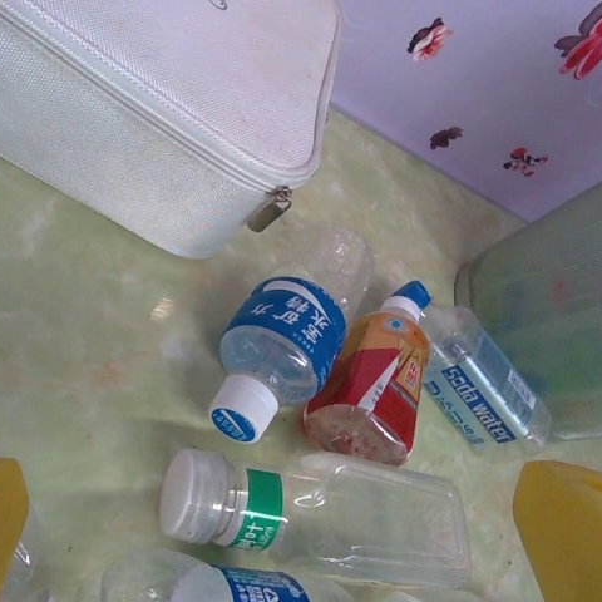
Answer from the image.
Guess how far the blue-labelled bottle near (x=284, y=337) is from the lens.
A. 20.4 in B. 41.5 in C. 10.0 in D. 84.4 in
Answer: C
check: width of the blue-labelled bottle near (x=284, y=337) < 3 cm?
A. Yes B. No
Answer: B
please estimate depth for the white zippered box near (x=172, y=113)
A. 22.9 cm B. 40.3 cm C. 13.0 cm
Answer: A
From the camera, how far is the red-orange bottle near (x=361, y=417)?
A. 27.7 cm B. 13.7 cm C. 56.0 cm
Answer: A
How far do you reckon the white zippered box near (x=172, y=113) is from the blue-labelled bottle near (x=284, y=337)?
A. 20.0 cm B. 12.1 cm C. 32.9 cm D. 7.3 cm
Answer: B
